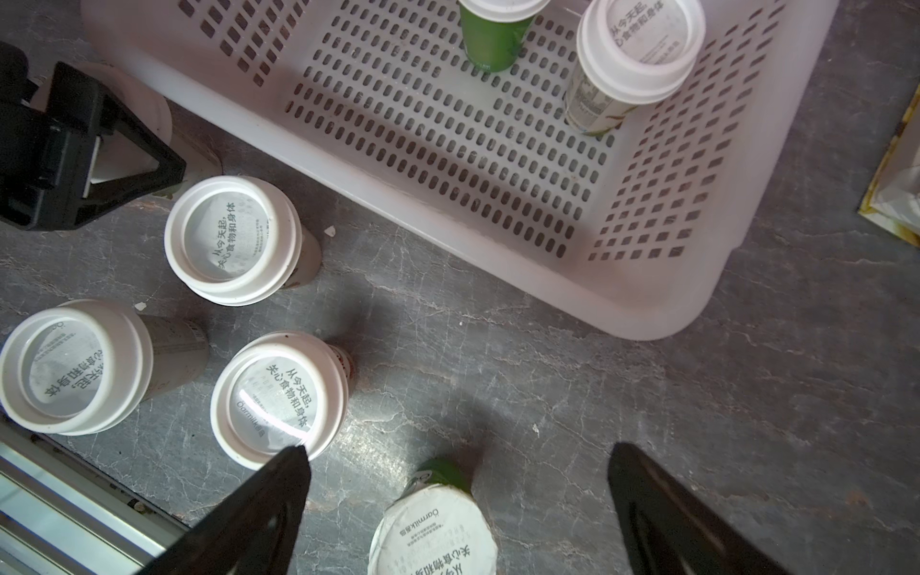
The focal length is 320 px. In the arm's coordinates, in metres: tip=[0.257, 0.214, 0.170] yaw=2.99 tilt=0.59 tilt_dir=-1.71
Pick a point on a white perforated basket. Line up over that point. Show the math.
White perforated basket: pixel (611, 222)
Spot straight below the gripper: (458, 378)
Offset right in the image ≈ 0.113 m
Offset up in the image ≈ 0.109 m
Image right, in the arm's axes = (cos(yaw), sin(yaw)) = (cos(2.99), sin(2.99)) = (-0.989, 0.151)
Image up, in the arm's axes = (-sin(yaw), cos(yaw)) = (-0.151, -0.989)
Move = offset right * image right + offset up * image up = 0.113 * (-0.989, 0.151) + 0.109 * (-0.151, -0.989) = (-0.128, -0.091) m
Goal = tip + move = (0.257, 0.214) + (-0.128, -0.091) = (0.129, 0.123) m
Length of the move = sqrt((-0.128)^2 + (-0.091)^2) = 0.157 m
Already lined up (within 0.02 m)? 0.157 >= 0.02, so no
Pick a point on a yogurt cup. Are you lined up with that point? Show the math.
Yogurt cup: pixel (91, 358)
Spot straight below the gripper: (458, 378)
Offset right in the image ≈ -0.205 m
Offset up in the image ≈ 0.020 m
Image right, in the arm's axes = (cos(yaw), sin(yaw)) = (cos(2.99), sin(2.99)) = (-0.989, 0.151)
Image up, in the arm's axes = (-sin(yaw), cos(yaw)) = (-0.151, -0.989)
Move = offset right * image right + offset up * image up = -0.205 * (-0.989, 0.151) + 0.020 * (-0.151, -0.989) = (0.200, -0.051) m
Goal = tip + move = (0.257, 0.214) + (0.200, -0.051) = (0.457, 0.163) m
Length of the move = sqrt(0.200^2 + (-0.051)^2) = 0.206 m
Lined up (within 0.02 m)? 0.206 >= 0.02, so no
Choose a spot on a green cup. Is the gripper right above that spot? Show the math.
Green cup: pixel (493, 40)
Spot straight below the gripper: (458, 378)
Offset right in the image ≈ 0.024 m
Offset up in the image ≈ 0.225 m
Image right, in the arm's axes = (cos(yaw), sin(yaw)) = (cos(2.99), sin(2.99)) = (-0.989, 0.151)
Image up, in the arm's axes = (-sin(yaw), cos(yaw)) = (-0.151, -0.989)
Move = offset right * image right + offset up * image up = 0.024 * (-0.989, 0.151) + 0.225 * (-0.151, -0.989) = (-0.058, -0.219) m
Goal = tip + move = (0.257, 0.214) + (-0.058, -0.219) = (0.199, -0.005) m
Length of the move = sqrt((-0.058)^2 + (-0.219)^2) = 0.227 m
Lined up (within 0.02 m)? 0.227 >= 0.02, so no
